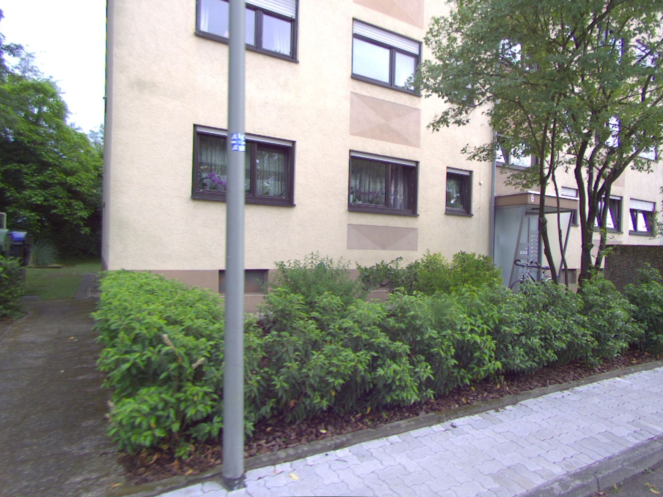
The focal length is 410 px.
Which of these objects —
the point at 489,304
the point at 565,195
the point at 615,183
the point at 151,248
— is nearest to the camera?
the point at 489,304

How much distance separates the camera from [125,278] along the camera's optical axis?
4.65 m

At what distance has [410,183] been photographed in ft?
31.9

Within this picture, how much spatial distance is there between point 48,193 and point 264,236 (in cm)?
2143

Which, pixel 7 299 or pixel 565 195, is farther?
pixel 565 195

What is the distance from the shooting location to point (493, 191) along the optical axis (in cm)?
1109

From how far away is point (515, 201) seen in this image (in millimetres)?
10424

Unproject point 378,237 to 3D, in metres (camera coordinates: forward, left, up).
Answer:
(9.17, -1.06, 0.24)

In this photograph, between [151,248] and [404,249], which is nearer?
[151,248]

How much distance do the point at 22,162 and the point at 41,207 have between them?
100 inches

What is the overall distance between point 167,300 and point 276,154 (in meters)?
5.57

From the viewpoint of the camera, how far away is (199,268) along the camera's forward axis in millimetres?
7212

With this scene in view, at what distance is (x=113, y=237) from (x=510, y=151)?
22.6 feet

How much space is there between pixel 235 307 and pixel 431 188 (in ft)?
17.9

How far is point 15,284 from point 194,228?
3.01 meters

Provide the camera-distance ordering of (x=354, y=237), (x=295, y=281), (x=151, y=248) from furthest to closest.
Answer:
(x=354, y=237), (x=151, y=248), (x=295, y=281)

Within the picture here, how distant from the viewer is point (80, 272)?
51.9 ft

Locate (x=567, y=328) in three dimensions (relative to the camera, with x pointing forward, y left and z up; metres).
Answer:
(4.55, -2.63, -0.85)

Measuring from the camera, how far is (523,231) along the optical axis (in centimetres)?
1202

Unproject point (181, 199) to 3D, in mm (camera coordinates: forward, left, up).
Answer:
(7022, 2587, 807)

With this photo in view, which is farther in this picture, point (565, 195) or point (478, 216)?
point (565, 195)

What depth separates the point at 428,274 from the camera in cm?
686

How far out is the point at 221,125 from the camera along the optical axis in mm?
2277
